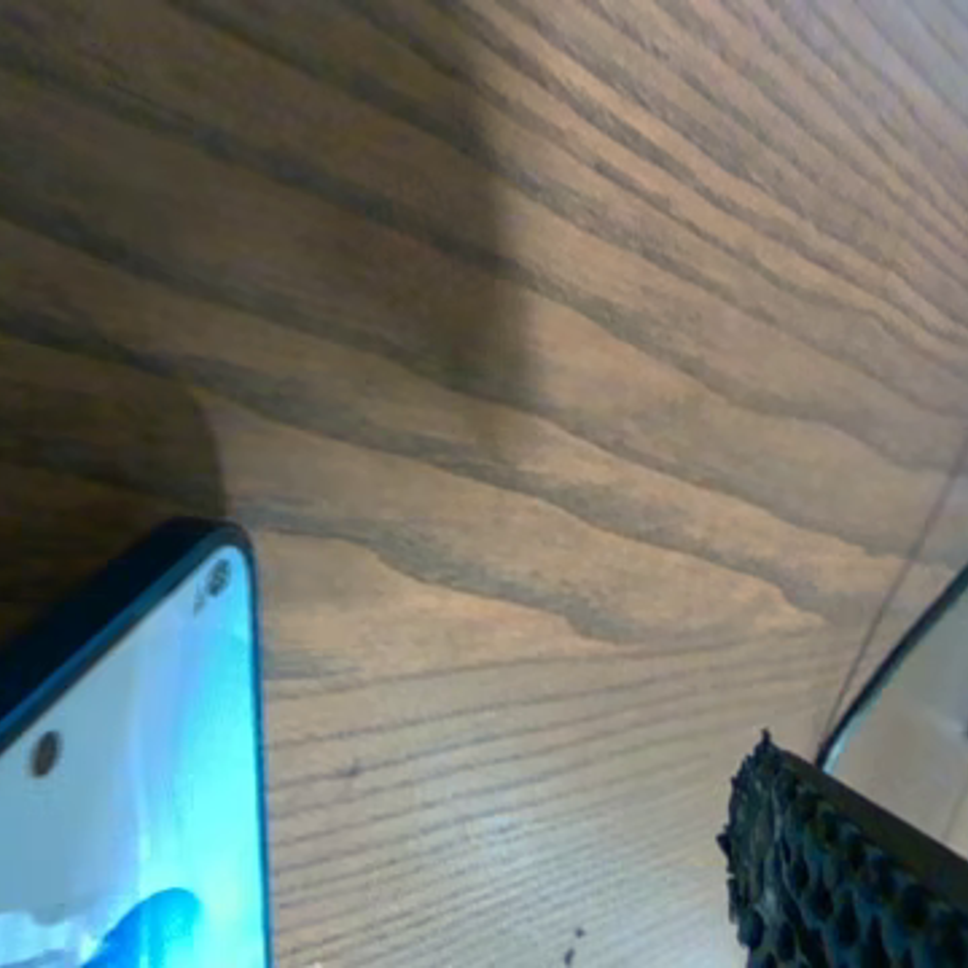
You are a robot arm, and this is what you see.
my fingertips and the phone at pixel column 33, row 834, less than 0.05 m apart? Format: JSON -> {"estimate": true}
